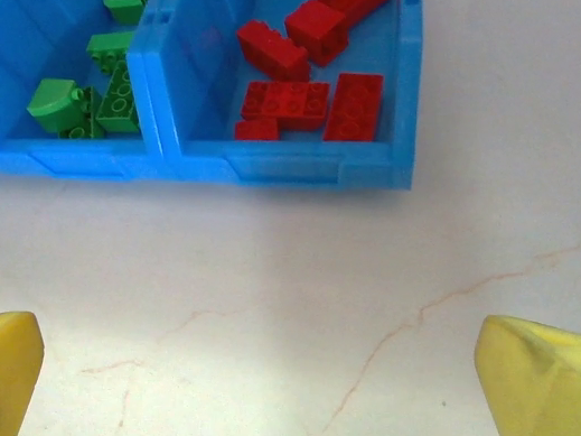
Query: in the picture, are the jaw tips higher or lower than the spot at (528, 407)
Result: The jaw tips are higher in the picture.
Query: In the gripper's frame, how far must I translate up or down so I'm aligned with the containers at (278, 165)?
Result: Shift 4.4 centimeters down.
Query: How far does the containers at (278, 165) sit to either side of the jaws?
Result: Estimate: 1.2 centimeters right.
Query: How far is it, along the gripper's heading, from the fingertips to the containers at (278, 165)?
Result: About 17.9 centimeters, forward only.
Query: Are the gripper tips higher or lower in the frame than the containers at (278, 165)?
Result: In the frame, the gripper tips appear lower than the containers at (278, 165).
